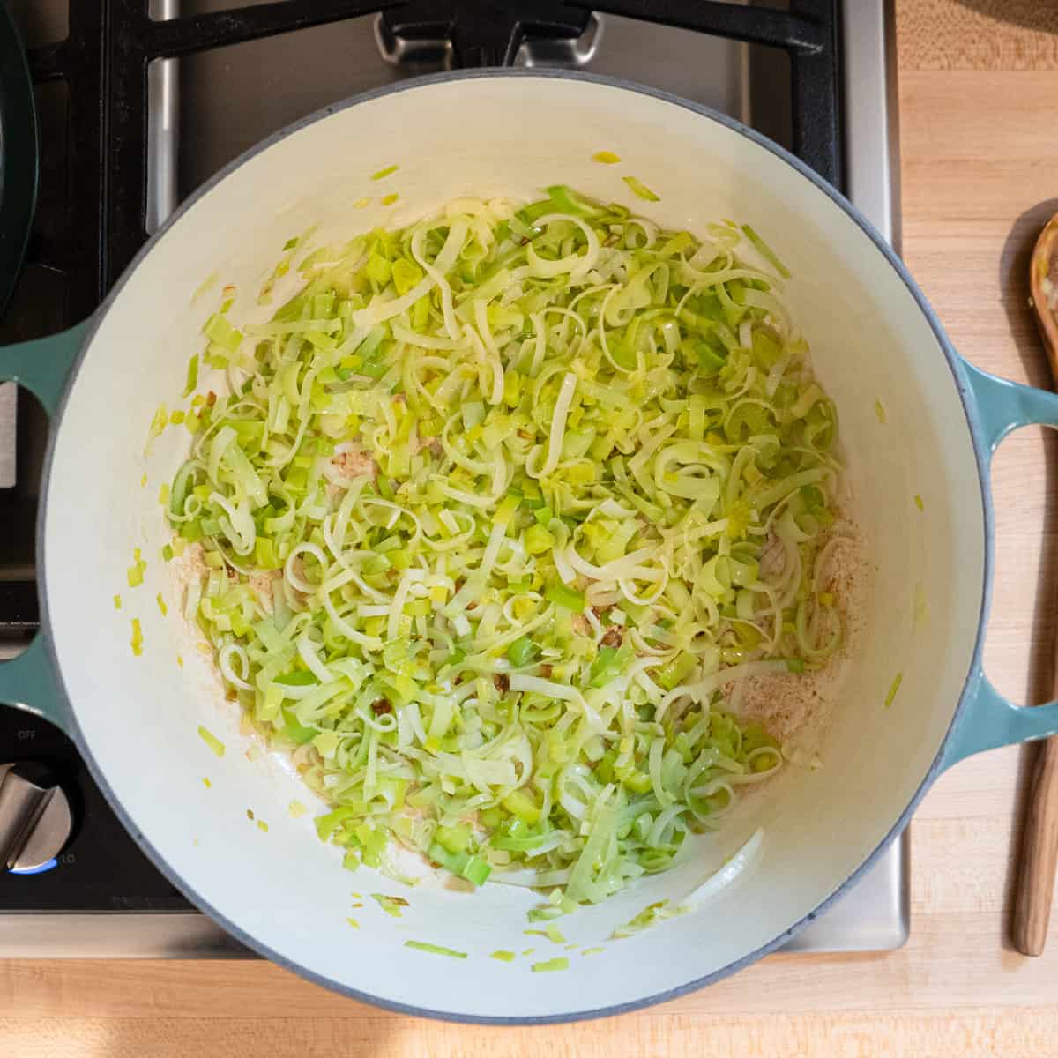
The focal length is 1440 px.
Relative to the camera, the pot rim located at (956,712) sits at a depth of 15.0 in.
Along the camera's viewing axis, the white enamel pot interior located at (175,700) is 18.0 in out.
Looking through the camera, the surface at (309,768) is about 18.6 in away.
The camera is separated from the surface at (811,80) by 16.8 in.
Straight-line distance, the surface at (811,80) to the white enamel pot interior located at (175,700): 10.7 in.
